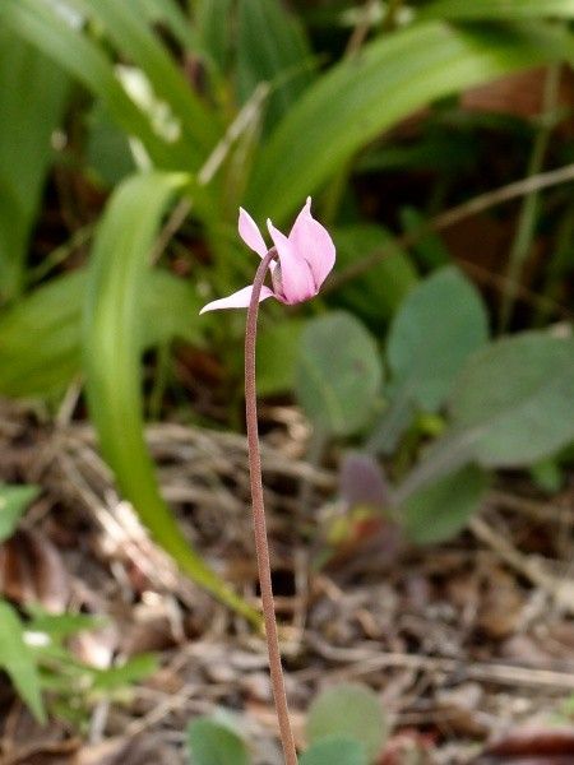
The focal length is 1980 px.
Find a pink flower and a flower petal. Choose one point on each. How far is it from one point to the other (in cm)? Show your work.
Pink flower: at (291, 264), depth ≈ 34.3 cm
Flower petal: at (313, 244), depth ≈ 34.4 cm
Gap in the image plane ≈ 0.5 cm
Depth gap = 34.4 − 34.3 = 0.1 cm
Straight-line distance = √(gap in the image plane² + depth gap²) = √(0.5² + 0.1²) = 0.5 cm
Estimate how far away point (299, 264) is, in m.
0.344
